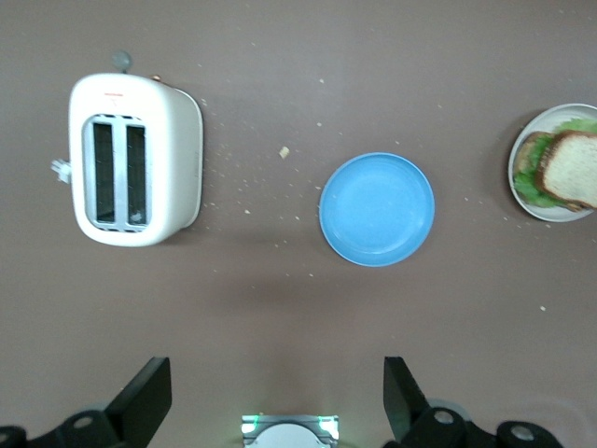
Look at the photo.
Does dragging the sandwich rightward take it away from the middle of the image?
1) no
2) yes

2) yes

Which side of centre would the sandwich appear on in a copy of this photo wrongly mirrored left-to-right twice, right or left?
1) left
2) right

2) right

